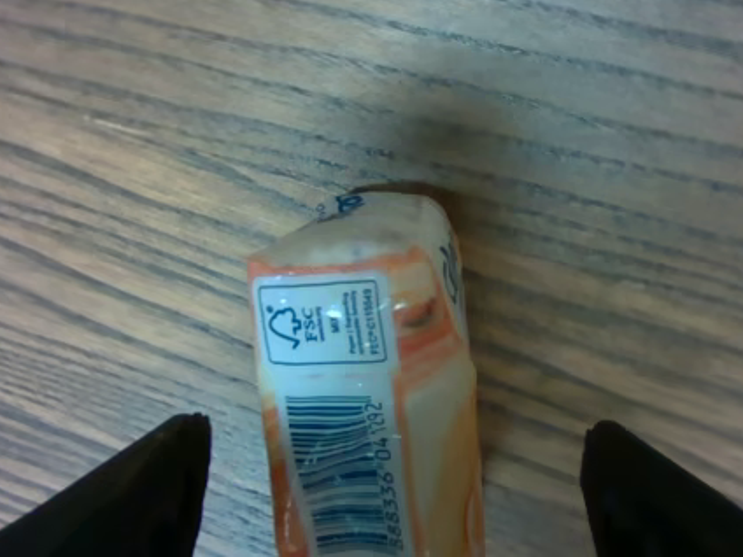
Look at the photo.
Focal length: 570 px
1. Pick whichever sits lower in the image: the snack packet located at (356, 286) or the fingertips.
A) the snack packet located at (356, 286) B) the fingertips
B
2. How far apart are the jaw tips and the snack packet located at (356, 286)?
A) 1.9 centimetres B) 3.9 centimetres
B
